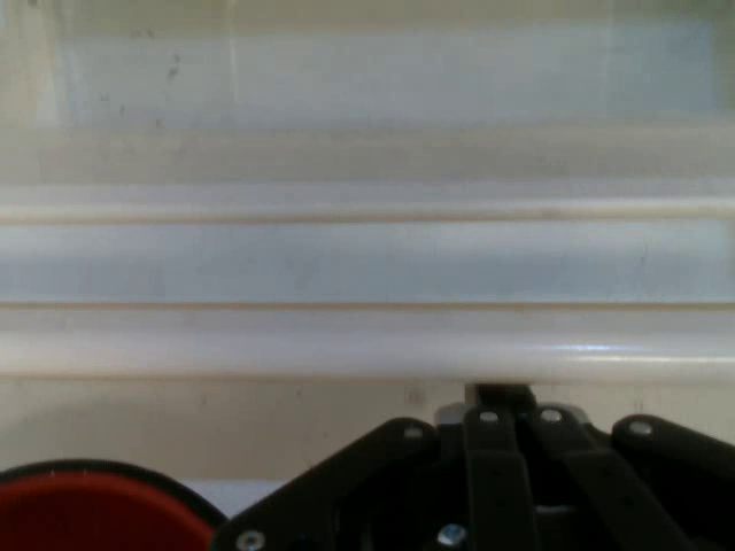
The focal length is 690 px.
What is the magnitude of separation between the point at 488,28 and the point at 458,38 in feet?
0.05

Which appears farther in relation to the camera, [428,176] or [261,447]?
[428,176]

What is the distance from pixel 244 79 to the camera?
0.35 metres

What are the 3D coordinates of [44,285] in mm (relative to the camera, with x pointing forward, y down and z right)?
(319, 5, -147)

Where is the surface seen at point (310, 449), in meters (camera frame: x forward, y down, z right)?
(0.273, 0.069, -0.023)

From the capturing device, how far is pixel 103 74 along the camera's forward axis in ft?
1.17

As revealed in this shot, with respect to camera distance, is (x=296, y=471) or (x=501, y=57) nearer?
(x=296, y=471)

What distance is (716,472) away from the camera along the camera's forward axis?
0.391ft

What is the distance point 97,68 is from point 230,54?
6.9 centimetres

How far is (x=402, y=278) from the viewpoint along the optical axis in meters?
0.31

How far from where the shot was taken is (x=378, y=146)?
12.84 inches

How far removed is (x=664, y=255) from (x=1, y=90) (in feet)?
1.08

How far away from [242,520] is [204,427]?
18.6 centimetres

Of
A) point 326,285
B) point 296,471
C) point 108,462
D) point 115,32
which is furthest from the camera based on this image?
point 115,32

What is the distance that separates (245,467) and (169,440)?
3.4cm

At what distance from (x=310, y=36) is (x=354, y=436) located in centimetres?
20.3

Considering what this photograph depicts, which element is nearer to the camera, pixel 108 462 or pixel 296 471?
pixel 108 462

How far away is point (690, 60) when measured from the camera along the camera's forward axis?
0.33 metres

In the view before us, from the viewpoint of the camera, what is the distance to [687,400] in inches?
10.85

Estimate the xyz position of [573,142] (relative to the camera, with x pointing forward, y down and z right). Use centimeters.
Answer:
(31.9, -6.0, 9.4)

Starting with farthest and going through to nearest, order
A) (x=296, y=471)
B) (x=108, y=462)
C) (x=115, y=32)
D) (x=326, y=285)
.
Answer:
1. (x=115, y=32)
2. (x=326, y=285)
3. (x=296, y=471)
4. (x=108, y=462)

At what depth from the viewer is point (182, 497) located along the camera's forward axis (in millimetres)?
214

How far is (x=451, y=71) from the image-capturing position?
338mm
